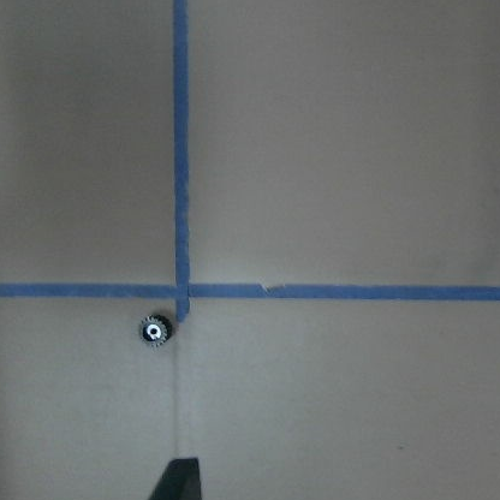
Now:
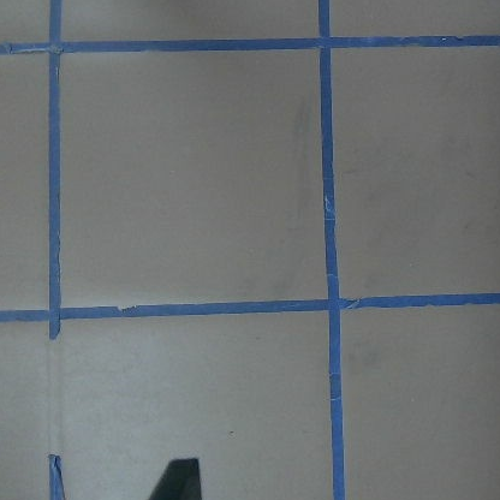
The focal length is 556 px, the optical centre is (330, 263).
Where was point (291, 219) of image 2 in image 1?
[498, 175]
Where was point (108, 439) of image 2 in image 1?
[248, 446]
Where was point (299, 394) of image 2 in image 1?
[493, 408]
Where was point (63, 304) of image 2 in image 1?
[192, 279]
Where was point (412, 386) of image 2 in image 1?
out of view
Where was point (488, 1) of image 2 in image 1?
out of view
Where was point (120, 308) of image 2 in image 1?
[265, 286]
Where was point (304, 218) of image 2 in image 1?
out of view
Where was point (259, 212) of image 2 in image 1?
[453, 163]
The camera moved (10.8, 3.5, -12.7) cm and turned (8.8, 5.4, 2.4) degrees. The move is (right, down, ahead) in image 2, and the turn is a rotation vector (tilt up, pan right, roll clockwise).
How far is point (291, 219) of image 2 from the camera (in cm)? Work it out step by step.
In image 1: (498, 175)
Lens distortion: small
Corrected for the turn = (498, 175) rotated by (-8.8, -5.4, -2.4) degrees = (438, 257)
Shift in x = 438 - 291 = 147 px
Pixels from centre = 438 - 330 = 108 px
Depth = (focal length · move right - pixels from centre · move ahead) / shift = (556 · 10.8 - 108 · (-12.7)) / 147 = (6004.8 - (-1371.6)) / 147 = 7376.4 / 147 = 50.2 cm
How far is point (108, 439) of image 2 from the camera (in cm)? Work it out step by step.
In image 1: (248, 446)
Lens distortion: small
Corrected for the turn = (248, 446) rotated by (-8.8, -5.4, -2.4) degrees = (196, 556)
Shift in y = 556 - 439 = 117 px
Pixels from centre = 556 - 263 = 293 px
Depth = (focal length · move down - pixels from centre · move ahead) / shift = (556 · 3.5 - 293 · (-12.7)) / 117 = (1946 - (-3721.1)) / 117 = 5667.1 / 117 = 48.4 cm
